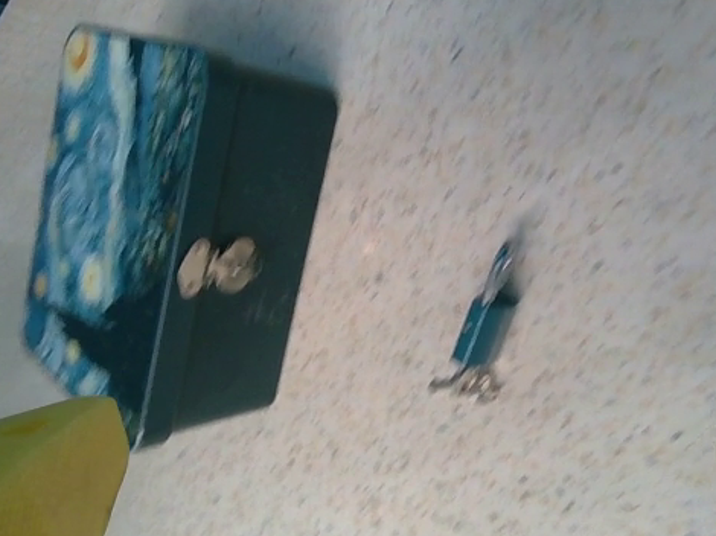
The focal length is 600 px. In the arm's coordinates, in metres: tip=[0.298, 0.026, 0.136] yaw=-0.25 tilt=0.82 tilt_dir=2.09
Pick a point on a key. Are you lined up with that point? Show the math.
Key: at (482, 325)
Spot straight below the gripper: (654, 338)
Offset right in the picture ≈ -0.053 m
Offset up in the picture ≈ 0.003 m
Picture right, in the arm's axes = (cos(yaw), sin(yaw)) = (cos(-0.25), sin(-0.25)) = (0.969, -0.247)
Picture up, in the arm's axes = (-sin(yaw), cos(yaw)) = (0.247, 0.969)
Move = offset right × picture right + offset up × picture up = -0.053 × (0.969, -0.247) + 0.003 × (0.247, 0.969) = (-0.051, 0.016) m
Target = tip + move = (0.298, 0.026) + (-0.051, 0.016) = (0.247, 0.042) m
Distance to move = √((-0.051)² + 0.016²) = 0.053 m
Lined up (within 0.02 m)? 0.053 ≥ 0.02, so no
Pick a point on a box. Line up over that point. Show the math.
Box: at (151, 215)
Spot straight below the gripper: (654, 338)
Offset right in the picture ≈ -0.175 m
Offset up in the picture ≈ 0.045 m
Picture right, in the arm's axes = (cos(yaw), sin(yaw)) = (cos(-0.25), sin(-0.25)) = (0.969, -0.247)
Picture up, in the arm's axes = (-sin(yaw), cos(yaw)) = (0.247, 0.969)
Move = offset right × picture right + offset up × picture up = -0.175 × (0.969, -0.247) + 0.045 × (0.247, 0.969) = (-0.158, 0.087) m
Target = tip + move = (0.298, 0.026) + (-0.158, 0.087) = (0.140, 0.113) m
Distance to move = √((-0.158)² + 0.087²) = 0.180 m
Already lined up (within 0.02 m)? 0.180 ≥ 0.02, so no
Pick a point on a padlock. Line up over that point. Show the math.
Padlock: at (217, 265)
Spot straight below the gripper: (654, 338)
Offset right in the picture ≈ -0.160 m
Offset up in the picture ≈ 0.024 m
Picture right, in the arm's axes = (cos(yaw), sin(yaw)) = (cos(-0.25), sin(-0.25)) = (0.969, -0.247)
Picture up, in the arm's axes = (-sin(yaw), cos(yaw)) = (0.247, 0.969)
Move = offset right × picture right + offset up × picture up = -0.160 × (0.969, -0.247) + 0.024 × (0.247, 0.969) = (-0.149, 0.063) m
Target = tip + move = (0.298, 0.026) + (-0.149, 0.063) = (0.149, 0.089) m
Distance to move = √((-0.149)² + 0.063²) = 0.162 m
Already lined up (within 0.02 m)? 0.162 ≥ 0.02, so no
